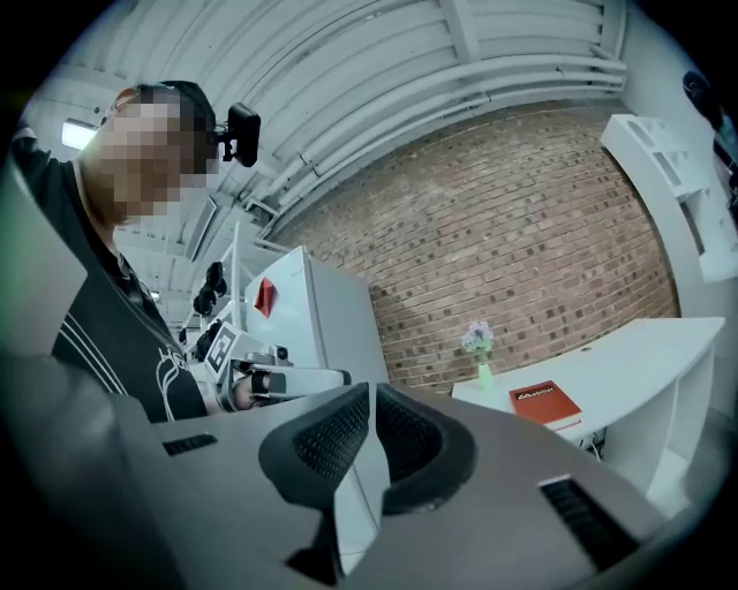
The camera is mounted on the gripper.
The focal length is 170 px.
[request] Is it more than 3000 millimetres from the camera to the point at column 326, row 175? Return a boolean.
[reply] false
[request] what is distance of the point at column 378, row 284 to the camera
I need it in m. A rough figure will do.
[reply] Estimated at 1.22 metres.
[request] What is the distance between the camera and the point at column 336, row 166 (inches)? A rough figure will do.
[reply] Roughly 51 inches.
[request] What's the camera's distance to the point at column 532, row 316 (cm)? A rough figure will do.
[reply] It's about 76 centimetres away.
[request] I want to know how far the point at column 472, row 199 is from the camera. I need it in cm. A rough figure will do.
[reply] Approximately 97 centimetres.
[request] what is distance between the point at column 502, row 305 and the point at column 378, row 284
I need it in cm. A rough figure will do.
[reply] Around 80 centimetres, point to point.
